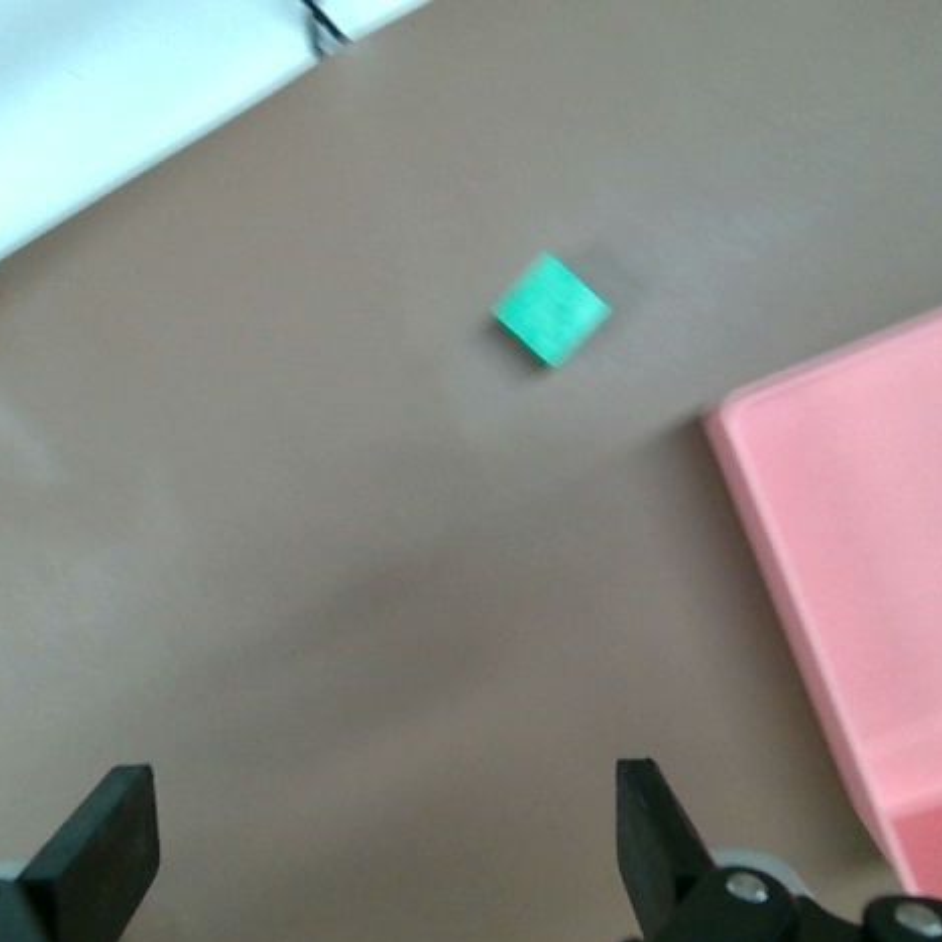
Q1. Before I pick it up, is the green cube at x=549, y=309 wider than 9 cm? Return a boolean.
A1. False

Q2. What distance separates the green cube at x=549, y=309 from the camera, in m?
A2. 0.463

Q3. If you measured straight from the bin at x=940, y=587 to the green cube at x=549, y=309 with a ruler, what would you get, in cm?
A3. 31.4

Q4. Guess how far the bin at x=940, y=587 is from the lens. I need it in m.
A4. 0.502

